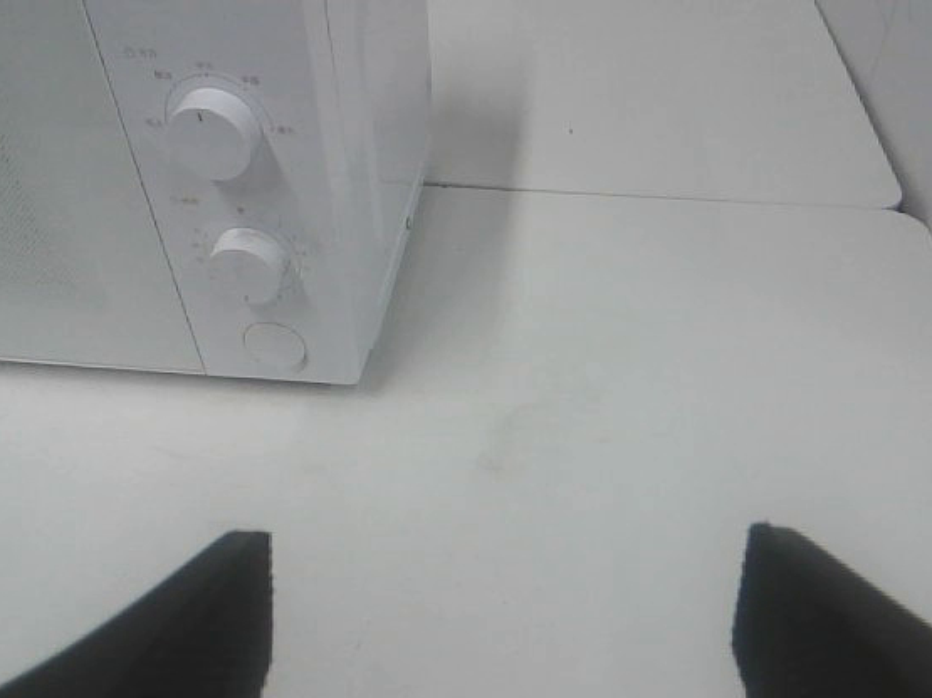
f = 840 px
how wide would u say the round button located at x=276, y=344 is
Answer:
4 cm
